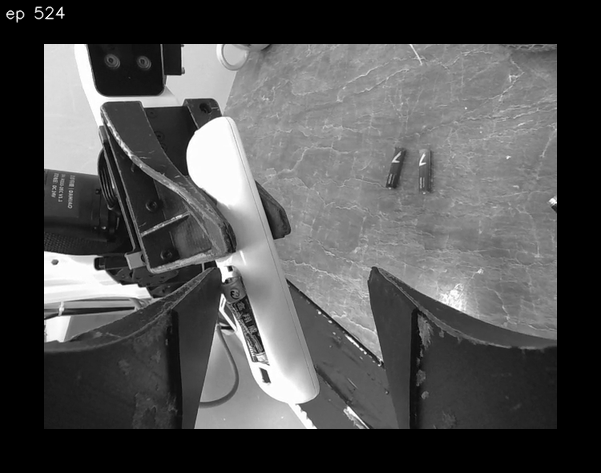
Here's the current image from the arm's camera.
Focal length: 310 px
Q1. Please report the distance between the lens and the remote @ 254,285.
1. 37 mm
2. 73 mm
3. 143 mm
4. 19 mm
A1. 3.

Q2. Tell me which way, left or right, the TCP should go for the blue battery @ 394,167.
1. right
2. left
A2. 1.

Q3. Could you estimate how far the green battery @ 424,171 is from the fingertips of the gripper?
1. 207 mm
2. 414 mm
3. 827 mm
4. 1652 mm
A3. 1.

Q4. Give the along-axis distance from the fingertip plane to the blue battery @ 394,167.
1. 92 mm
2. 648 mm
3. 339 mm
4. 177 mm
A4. 4.

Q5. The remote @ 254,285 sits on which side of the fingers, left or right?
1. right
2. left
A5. 2.

